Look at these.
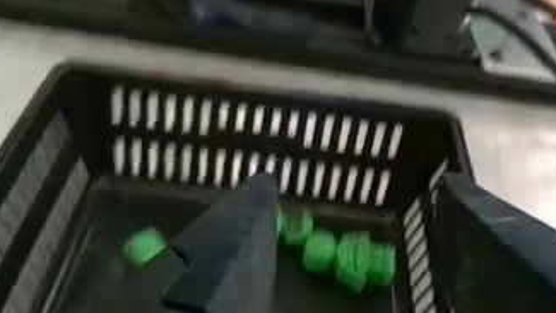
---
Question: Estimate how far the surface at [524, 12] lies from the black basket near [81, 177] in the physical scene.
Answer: That's roughly 25.8 cm.

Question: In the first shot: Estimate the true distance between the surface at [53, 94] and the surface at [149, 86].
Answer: Around 3.4 cm.

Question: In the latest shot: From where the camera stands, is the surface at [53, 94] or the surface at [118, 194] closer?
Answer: The surface at [53, 94] is in front.

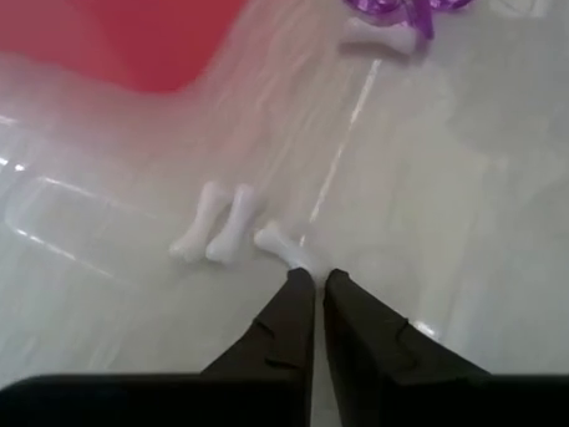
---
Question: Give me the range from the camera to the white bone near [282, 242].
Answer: About 11.6 cm from the camera.

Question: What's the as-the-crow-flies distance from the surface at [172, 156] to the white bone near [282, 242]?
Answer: Roughly 4.7 cm in a straight line.

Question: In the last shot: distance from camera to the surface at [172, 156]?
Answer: The camera is 13.1 cm from the surface at [172, 156].

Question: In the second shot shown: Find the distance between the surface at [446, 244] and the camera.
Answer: That's 11.4 cm.

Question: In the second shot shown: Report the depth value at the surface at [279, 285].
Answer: I'd say 11.3 cm.

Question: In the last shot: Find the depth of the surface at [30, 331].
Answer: Somewhere near 11.4 cm.

